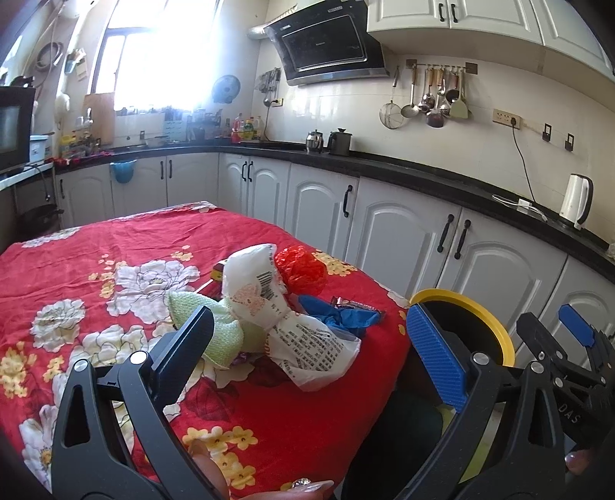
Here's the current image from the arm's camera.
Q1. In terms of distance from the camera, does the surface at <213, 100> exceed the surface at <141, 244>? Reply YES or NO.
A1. YES

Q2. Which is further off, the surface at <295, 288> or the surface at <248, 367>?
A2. Of the two, the surface at <295, 288> and the surface at <248, 367>, the farther is the surface at <295, 288>.

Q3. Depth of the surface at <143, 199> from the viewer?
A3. From the lens, the surface at <143, 199> is about 51 in away.

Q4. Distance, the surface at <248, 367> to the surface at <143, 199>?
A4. The actual distance between the surface at <248, 367> and the surface at <143, 199> is close to 62 in.

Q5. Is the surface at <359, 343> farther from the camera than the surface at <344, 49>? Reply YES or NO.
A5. NO

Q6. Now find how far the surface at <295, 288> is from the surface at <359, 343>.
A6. Taking depth into account, the surface at <359, 343> and the surface at <295, 288> are 4 in apart.

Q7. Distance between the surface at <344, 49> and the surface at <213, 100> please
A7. The direct distance between the surface at <344, 49> and the surface at <213, 100> works out to 53 in.

